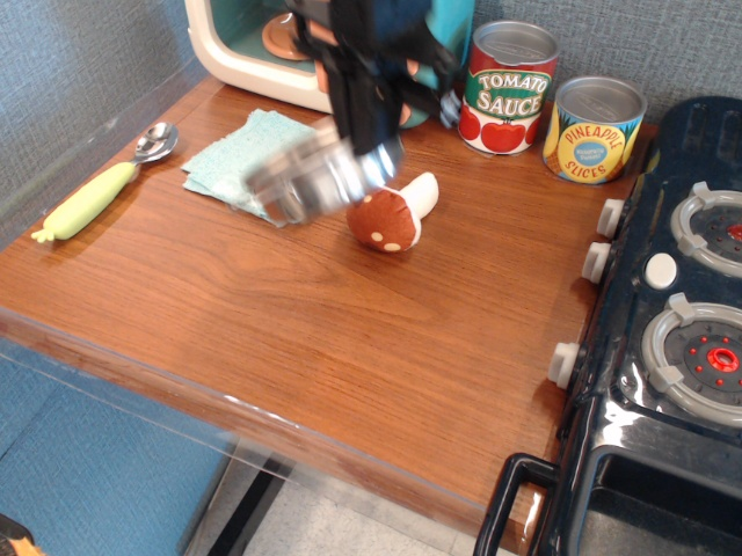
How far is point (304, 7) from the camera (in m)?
0.352
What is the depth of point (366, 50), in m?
0.327
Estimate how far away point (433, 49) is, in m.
0.320
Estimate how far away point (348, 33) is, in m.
0.329
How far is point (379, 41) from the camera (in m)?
0.325
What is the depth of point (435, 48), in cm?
32.1
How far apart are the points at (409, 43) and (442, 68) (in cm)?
2.5
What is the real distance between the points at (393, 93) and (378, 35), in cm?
3.0
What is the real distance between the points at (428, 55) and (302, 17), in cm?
8.2
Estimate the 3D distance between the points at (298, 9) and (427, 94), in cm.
8.2
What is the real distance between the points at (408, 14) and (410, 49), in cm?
2.2
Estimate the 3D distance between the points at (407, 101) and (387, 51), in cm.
2.7
